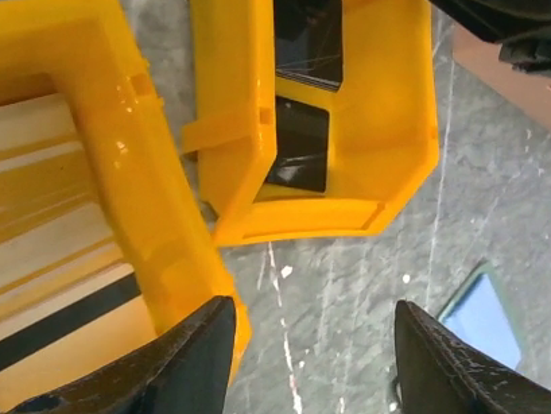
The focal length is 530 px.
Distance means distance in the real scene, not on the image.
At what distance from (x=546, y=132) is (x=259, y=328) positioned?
387 mm

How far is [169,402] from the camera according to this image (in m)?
0.08

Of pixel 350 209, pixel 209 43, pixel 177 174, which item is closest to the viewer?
pixel 177 174

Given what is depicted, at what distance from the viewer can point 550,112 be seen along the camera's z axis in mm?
488

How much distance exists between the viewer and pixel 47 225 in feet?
0.75

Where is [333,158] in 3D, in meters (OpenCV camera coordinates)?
(0.038, -0.031, 0.348)

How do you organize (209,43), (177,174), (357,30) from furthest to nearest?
(357,30), (209,43), (177,174)

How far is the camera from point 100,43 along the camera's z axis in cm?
19.2

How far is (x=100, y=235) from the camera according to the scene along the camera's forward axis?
0.24 metres

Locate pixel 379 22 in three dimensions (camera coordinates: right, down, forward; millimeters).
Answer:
(61, -108, 312)

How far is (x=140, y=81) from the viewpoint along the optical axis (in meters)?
0.20

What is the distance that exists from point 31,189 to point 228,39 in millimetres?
108

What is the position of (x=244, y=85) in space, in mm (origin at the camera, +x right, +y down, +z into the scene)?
(-13, -53, 239)

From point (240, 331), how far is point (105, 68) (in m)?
0.11

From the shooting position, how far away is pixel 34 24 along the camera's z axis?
0.579ft

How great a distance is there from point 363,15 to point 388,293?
188 mm

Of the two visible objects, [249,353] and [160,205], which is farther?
[249,353]

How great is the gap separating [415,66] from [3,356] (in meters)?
0.24

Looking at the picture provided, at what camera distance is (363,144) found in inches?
12.95

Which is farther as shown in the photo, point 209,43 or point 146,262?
point 209,43

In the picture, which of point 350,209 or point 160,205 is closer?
point 160,205

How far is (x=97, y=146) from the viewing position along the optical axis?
23.4 cm

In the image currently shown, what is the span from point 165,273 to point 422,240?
23.4 cm
